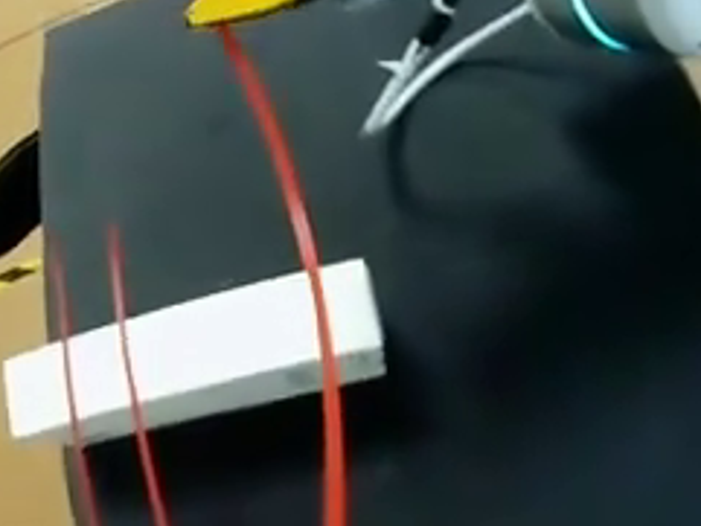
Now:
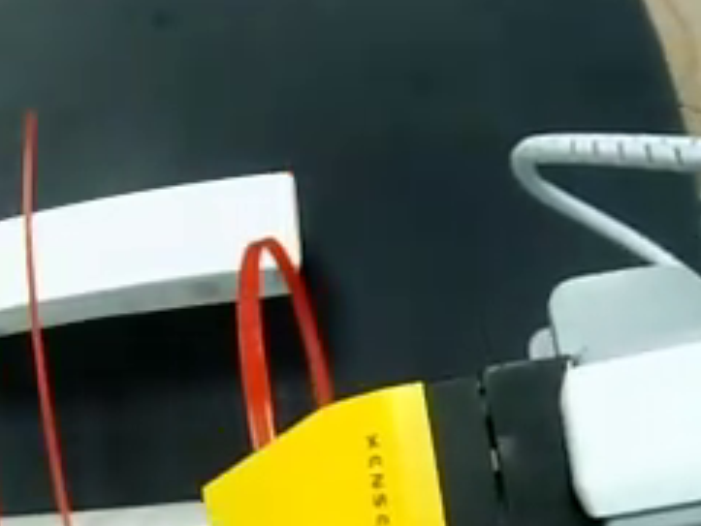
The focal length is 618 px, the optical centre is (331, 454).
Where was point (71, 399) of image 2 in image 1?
[181, 495]
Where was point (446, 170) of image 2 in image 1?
[511, 237]
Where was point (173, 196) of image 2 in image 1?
[256, 293]
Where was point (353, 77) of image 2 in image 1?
[409, 160]
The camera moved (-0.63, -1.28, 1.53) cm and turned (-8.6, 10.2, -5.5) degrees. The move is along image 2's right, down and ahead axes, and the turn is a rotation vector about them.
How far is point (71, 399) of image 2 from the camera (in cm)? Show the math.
Same point in image 1: (181, 495)
Lens distortion: too large to triangulate
Depth ~ 46.5 cm
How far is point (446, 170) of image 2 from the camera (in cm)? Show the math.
Same point in image 1: (511, 237)
Lens distortion: too large to triangulate
Depth ~ 47.1 cm
